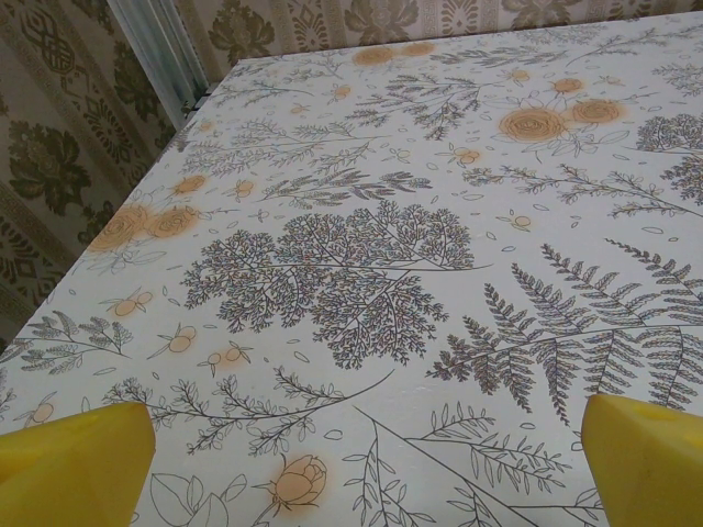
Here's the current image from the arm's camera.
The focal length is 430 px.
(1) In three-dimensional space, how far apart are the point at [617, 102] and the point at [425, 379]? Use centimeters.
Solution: 23.3 cm
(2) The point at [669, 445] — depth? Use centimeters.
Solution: 6.8 cm
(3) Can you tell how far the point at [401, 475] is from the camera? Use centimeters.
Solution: 15.0 cm
